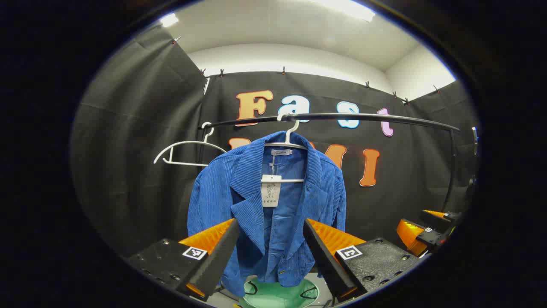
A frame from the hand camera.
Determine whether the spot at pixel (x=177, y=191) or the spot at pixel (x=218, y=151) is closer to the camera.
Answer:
the spot at pixel (x=177, y=191)
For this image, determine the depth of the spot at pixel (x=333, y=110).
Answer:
around 835 mm
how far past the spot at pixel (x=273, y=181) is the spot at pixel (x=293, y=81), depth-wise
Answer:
around 579 mm
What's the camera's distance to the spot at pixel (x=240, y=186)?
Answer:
around 266 mm
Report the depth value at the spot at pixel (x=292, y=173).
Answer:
around 350 mm
